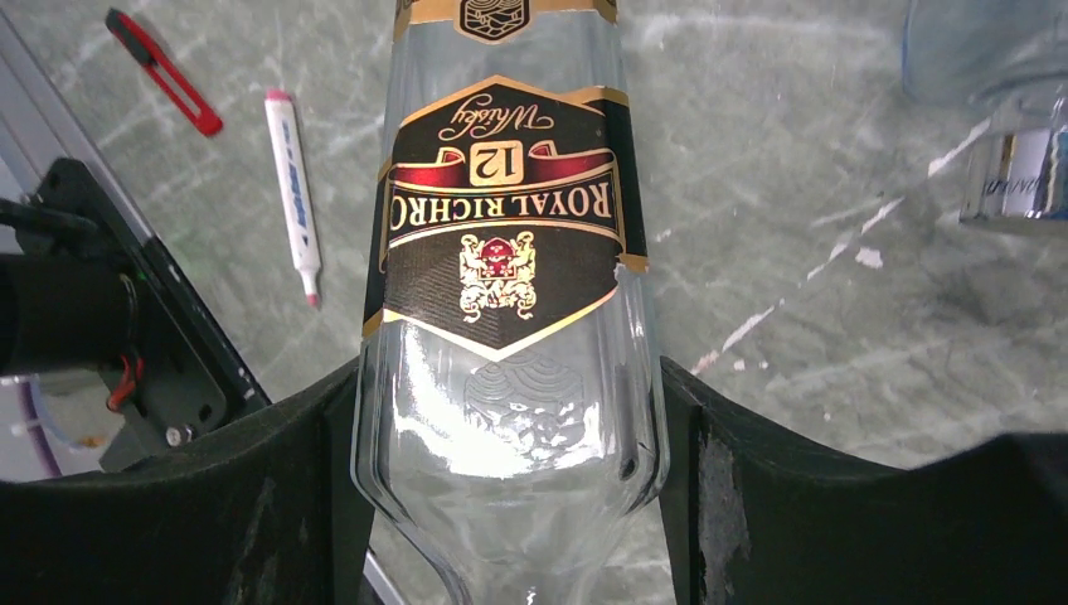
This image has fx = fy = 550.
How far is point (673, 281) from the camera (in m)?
0.221
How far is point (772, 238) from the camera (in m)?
0.208
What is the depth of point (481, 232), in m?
0.120
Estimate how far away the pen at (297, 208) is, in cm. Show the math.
Real size ≈ 11.2 cm
Edge pixels: (277, 89), (315, 307)
Size in the image = sqrt((315 - 277)^2 + (307 - 89)^2) = 221 px
Depth = focal length * real size / size in the image = 550 * 11.2 / 221 = 27.9 cm
